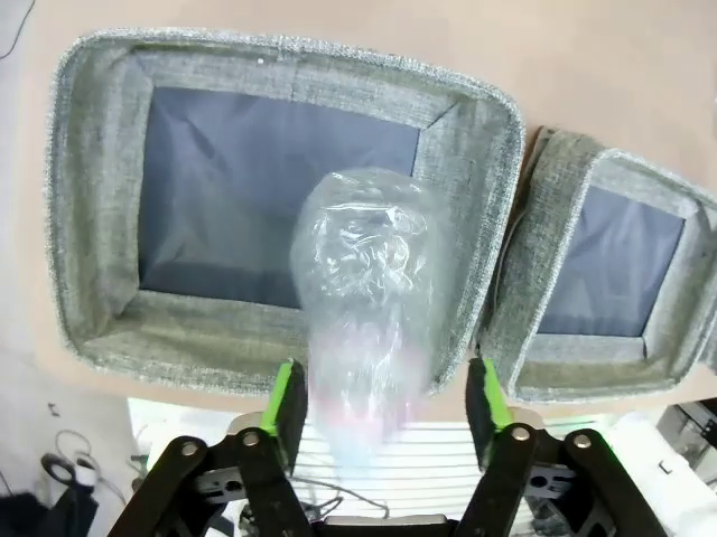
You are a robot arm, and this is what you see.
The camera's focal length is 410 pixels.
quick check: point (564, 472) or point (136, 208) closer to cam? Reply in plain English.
Of point (564, 472) and point (136, 208), the lower depth value goes to point (564, 472).
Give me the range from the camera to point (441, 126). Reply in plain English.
The distance from the camera to point (441, 126) is 28.3cm.
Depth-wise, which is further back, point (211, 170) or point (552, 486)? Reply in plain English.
Between point (211, 170) and point (552, 486), the more distant from the lens is point (211, 170).
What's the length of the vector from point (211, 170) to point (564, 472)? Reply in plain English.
The direct distance between point (211, 170) and point (564, 472) works out to 28.2cm.
